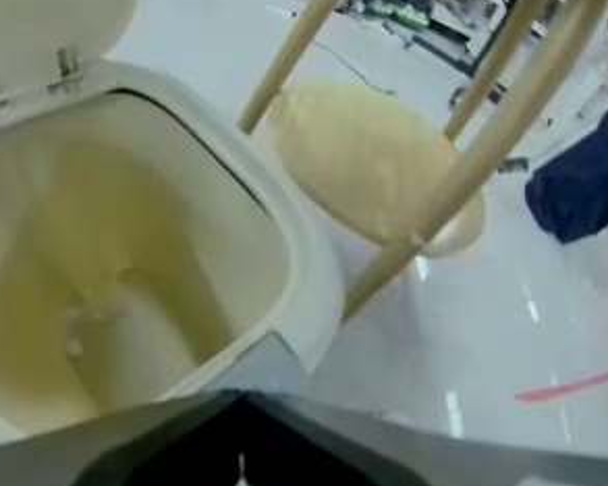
**which one is more distant the spot at pixel (470, 252) or the spot at pixel (455, 331)
Reply in plain English.**
Of the two, the spot at pixel (470, 252) and the spot at pixel (455, 331), the farther is the spot at pixel (470, 252).

**What's the z-distance of the spot at pixel (467, 287) from the camera? Reply in plain English.**
The distance between the lens and the spot at pixel (467, 287) is 0.808 m.

**If I'm looking through this camera, how far away is the spot at pixel (142, 300)? Reply in plain English.**
In camera coordinates, the spot at pixel (142, 300) has a depth of 0.432 m.

**Distance of the spot at pixel (351, 148) from the lens? Reply in plain English.**
The z-distance from the camera to the spot at pixel (351, 148) is 0.444 m.

**Tell me the distance from the viewpoint to the spot at pixel (250, 79). Reply in plain English.**
By my estimate, the spot at pixel (250, 79) is 1.001 m from the camera.

**Give me the range from the camera to the spot at pixel (231, 150). Reply in plain English.**
From where the picture was taken, the spot at pixel (231, 150) is about 0.202 m away.

